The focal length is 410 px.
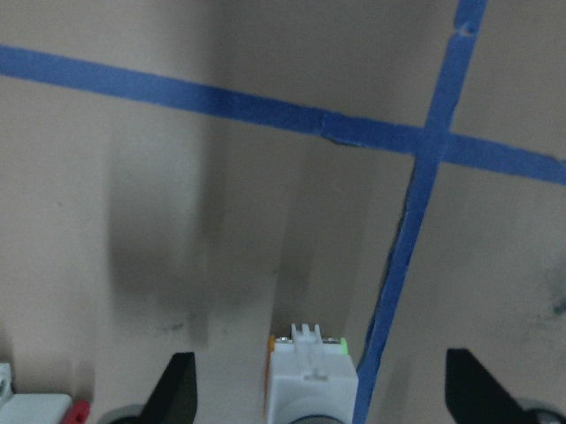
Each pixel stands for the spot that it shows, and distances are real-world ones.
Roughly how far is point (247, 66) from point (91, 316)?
0.112 m

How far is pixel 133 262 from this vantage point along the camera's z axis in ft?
0.508

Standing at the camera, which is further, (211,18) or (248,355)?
(248,355)

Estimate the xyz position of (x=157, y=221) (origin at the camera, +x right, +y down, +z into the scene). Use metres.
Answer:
(-0.048, 0.004, 0.151)

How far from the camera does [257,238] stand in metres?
0.156

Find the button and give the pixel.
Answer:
[317,420]

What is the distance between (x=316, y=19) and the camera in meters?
0.137

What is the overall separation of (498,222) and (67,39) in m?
0.170

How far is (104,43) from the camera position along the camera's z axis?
0.133 m

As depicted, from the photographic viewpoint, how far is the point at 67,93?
13.6 centimetres

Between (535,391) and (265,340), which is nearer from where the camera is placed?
(265,340)

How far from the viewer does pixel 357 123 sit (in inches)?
5.80

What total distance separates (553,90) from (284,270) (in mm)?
121

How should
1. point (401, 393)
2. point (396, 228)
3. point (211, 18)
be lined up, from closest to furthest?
1. point (211, 18)
2. point (396, 228)
3. point (401, 393)

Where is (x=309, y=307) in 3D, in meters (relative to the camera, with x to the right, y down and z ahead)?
(0.009, 0.040, 0.167)

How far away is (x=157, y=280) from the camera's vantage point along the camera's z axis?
158mm

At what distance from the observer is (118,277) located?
0.156 metres
